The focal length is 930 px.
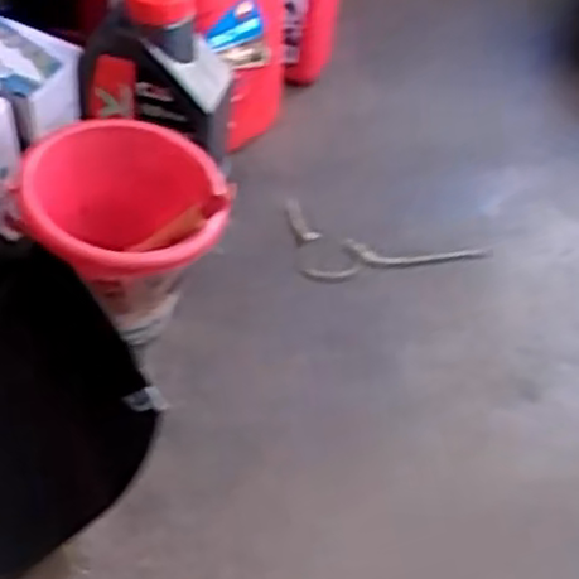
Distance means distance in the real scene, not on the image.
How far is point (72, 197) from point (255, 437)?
0.804ft

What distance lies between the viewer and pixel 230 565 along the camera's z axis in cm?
64.2

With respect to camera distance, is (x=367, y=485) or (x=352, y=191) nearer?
(x=367, y=485)

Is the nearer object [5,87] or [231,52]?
[5,87]

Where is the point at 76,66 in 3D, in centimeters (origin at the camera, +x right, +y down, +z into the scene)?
(-17.5, -18.3, 76.1)

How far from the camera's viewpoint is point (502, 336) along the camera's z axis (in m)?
0.80

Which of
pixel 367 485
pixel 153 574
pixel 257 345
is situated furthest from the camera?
pixel 257 345

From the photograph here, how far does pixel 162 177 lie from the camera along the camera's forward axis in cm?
74.6

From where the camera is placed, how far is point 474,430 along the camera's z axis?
741mm

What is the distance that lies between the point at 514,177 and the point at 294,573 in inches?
18.47

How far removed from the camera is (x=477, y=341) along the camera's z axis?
0.79m

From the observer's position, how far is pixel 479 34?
1057mm

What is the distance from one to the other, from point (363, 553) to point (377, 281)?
0.26 meters

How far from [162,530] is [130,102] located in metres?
0.35

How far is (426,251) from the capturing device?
0.85 meters

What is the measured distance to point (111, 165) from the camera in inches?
29.00

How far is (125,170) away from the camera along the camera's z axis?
0.74m

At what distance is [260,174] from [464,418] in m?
0.30

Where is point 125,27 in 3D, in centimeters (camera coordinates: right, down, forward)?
(-12.7, -20.2, 72.3)

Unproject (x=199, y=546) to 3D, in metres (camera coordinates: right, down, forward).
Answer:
(-0.063, 0.182, 0.645)

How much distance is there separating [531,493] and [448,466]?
6.4 centimetres

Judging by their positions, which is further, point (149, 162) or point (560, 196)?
point (560, 196)

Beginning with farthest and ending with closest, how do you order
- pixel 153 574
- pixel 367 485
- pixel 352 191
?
pixel 352 191 > pixel 367 485 > pixel 153 574
